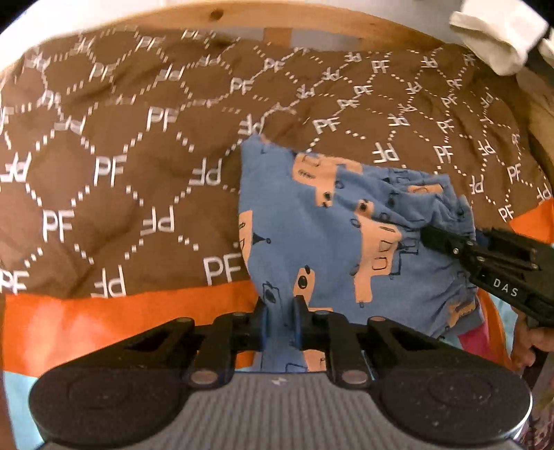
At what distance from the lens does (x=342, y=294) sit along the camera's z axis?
19.7cm

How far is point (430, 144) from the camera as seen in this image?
27.6 cm

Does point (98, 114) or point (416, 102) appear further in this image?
point (416, 102)

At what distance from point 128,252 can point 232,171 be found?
129mm

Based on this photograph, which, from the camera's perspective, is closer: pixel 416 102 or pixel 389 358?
pixel 389 358

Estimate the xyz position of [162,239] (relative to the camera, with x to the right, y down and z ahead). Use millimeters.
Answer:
(-102, -1, 206)

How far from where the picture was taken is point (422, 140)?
0.277m

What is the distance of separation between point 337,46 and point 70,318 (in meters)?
0.554

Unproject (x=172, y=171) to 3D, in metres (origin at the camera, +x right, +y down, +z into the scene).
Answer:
(-0.102, -0.066, 0.224)

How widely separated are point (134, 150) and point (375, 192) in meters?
0.225

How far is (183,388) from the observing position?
0.052 m

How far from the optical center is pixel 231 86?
298 mm

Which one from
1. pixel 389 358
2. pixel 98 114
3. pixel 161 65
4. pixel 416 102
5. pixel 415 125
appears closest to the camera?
pixel 389 358

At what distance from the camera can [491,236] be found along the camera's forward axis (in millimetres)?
180

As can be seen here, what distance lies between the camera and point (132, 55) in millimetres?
221

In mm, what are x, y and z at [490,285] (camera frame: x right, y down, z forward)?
(154, 33, 140)

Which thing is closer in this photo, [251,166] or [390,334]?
[390,334]

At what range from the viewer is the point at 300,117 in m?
0.297

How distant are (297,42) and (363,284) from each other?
16.57 inches

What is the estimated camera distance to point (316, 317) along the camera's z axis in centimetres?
10.2

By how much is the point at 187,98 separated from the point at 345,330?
0.295 metres

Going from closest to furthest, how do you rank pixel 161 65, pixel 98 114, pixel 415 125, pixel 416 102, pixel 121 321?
1. pixel 121 321
2. pixel 98 114
3. pixel 161 65
4. pixel 415 125
5. pixel 416 102

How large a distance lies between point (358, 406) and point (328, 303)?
0.484 feet
